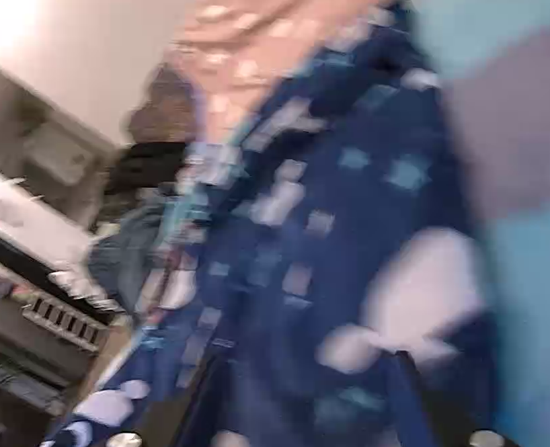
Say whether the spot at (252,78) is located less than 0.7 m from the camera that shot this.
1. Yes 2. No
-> 2
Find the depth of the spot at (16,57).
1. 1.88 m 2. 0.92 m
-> 1
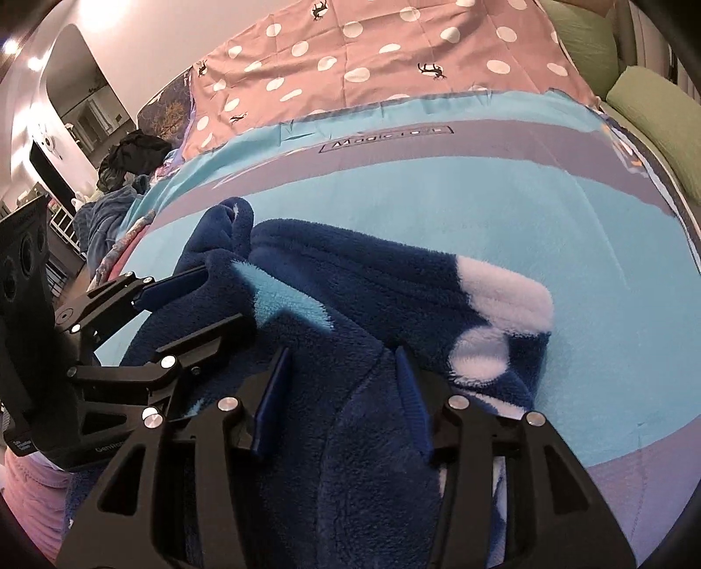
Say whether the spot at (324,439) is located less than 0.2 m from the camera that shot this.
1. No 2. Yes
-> 2
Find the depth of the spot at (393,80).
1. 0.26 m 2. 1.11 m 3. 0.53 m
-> 3
